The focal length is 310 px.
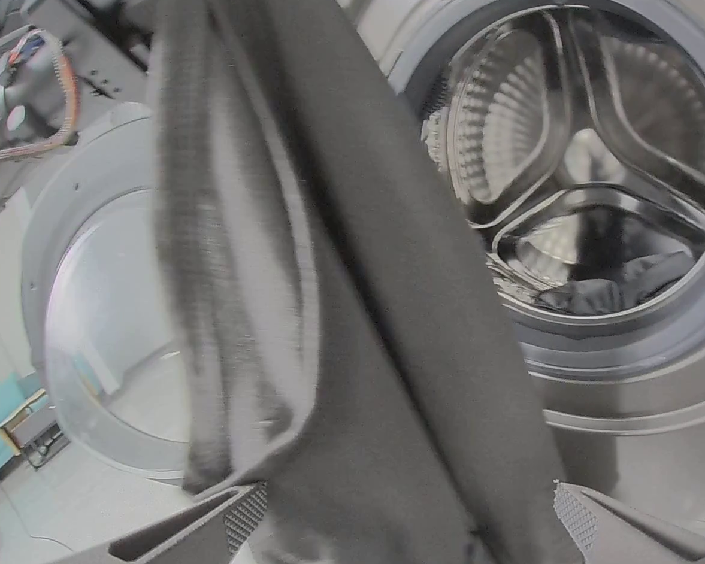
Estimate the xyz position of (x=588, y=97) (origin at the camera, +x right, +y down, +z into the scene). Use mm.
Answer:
(310, -272, 330)

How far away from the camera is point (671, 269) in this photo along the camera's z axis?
0.877ft

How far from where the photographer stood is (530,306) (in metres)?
0.320

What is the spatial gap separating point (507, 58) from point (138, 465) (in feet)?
2.446

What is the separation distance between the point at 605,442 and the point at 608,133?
1.313ft

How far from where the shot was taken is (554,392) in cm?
26.2

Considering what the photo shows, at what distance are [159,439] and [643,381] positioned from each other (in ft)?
1.724

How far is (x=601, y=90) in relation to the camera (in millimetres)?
315

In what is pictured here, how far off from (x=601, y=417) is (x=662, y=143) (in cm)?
37.8

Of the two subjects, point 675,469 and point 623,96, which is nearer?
point 675,469

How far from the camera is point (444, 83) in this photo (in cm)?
28.2

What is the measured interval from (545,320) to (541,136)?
0.298m

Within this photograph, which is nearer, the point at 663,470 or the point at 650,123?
the point at 663,470

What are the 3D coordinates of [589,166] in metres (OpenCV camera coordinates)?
(0.333, -0.182, 0.367)

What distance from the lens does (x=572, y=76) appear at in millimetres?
336

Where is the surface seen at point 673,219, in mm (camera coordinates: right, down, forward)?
(450, -113, 306)

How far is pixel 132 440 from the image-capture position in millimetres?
307

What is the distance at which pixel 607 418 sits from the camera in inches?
8.59

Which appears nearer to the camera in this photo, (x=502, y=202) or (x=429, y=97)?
(x=429, y=97)

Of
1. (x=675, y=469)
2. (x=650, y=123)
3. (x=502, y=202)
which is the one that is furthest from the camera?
(x=502, y=202)

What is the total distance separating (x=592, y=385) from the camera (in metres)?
0.226

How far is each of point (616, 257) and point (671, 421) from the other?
0.326 metres

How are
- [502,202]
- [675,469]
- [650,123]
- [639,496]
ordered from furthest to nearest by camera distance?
[502,202] → [650,123] → [639,496] → [675,469]
